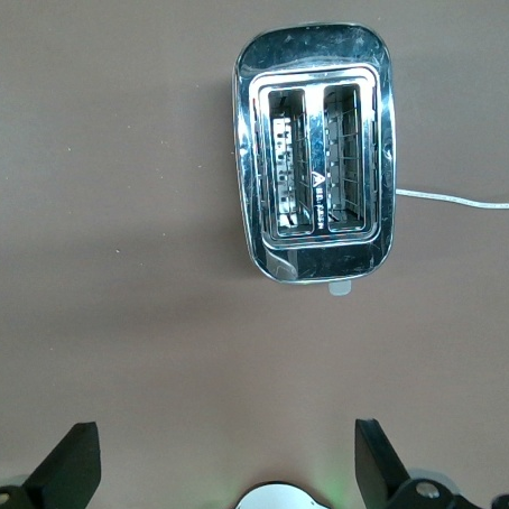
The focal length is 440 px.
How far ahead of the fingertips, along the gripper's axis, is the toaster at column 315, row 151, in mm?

278 mm from the fingertips.

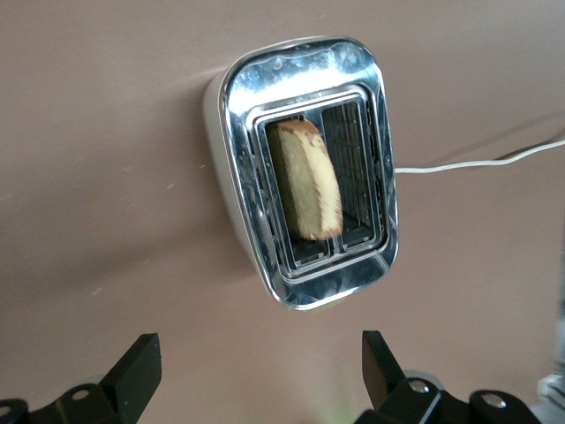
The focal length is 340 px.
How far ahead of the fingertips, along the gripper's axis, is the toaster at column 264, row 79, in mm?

121 mm from the fingertips.

